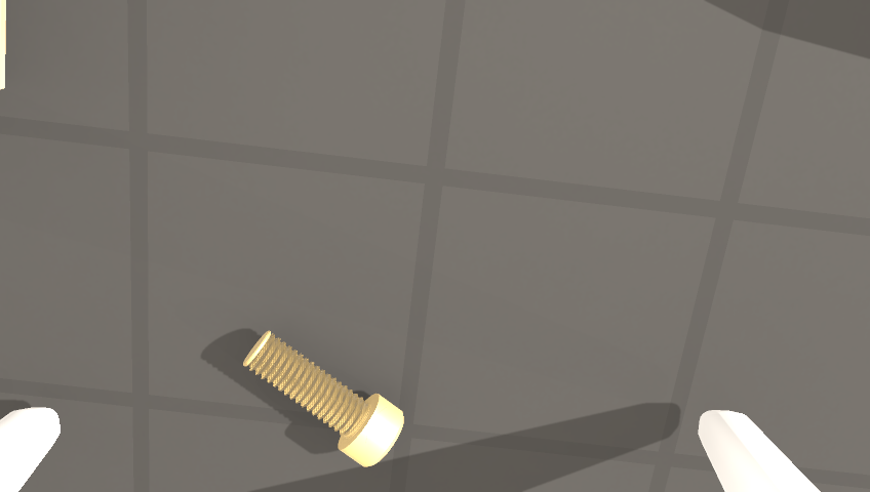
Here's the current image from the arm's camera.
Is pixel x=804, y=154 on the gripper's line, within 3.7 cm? Nope.
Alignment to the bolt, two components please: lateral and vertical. Left by 0.6 cm, up by 0.4 cm.
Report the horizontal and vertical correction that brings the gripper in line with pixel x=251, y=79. Left by 1.5 cm, up by 4.7 cm.
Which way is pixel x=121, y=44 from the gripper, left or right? Left.
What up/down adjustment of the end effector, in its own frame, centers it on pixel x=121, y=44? Up by 5.1 cm.
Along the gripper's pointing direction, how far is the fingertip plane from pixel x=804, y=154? Approximately 0.5 cm.
